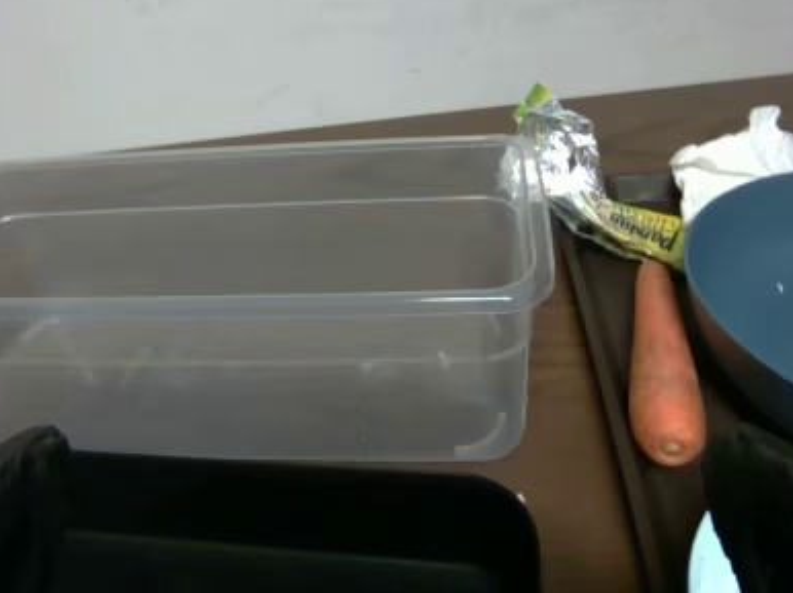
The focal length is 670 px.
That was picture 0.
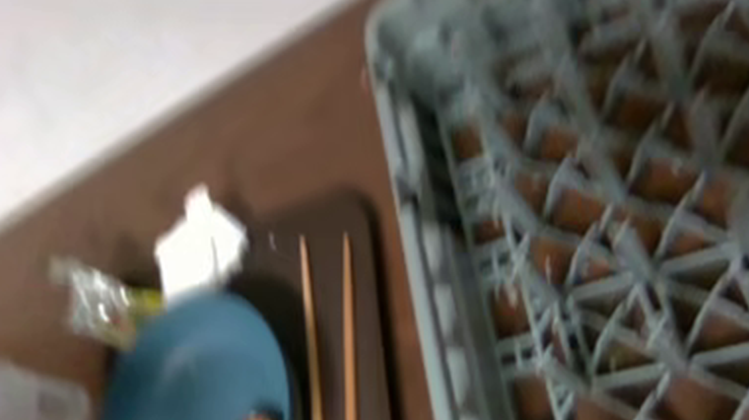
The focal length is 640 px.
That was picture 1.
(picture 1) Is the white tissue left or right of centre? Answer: left
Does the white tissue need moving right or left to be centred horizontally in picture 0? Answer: left
